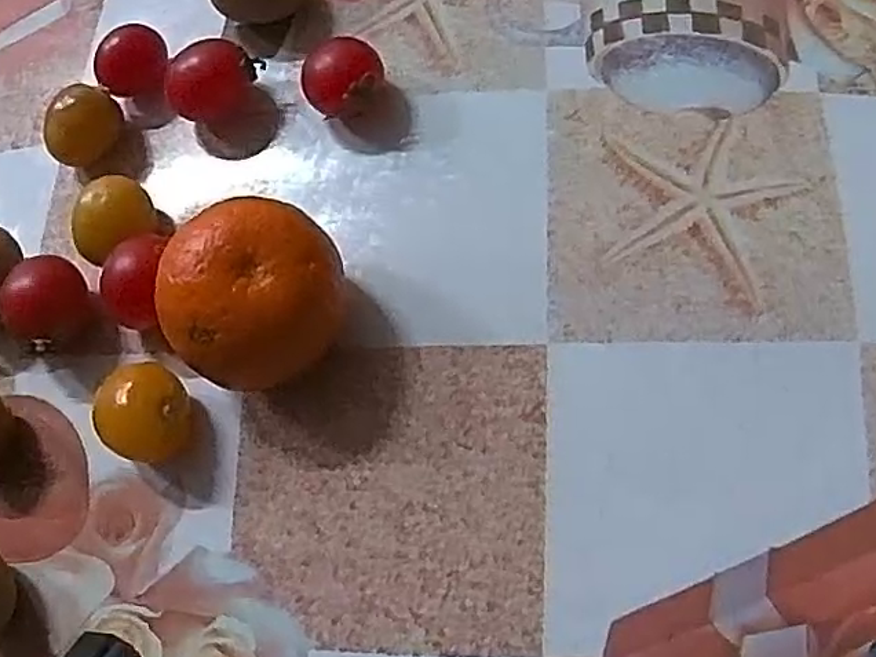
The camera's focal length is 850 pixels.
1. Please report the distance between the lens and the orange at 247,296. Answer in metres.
roughly 0.153 m
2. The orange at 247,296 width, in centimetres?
roughly 3.7 cm
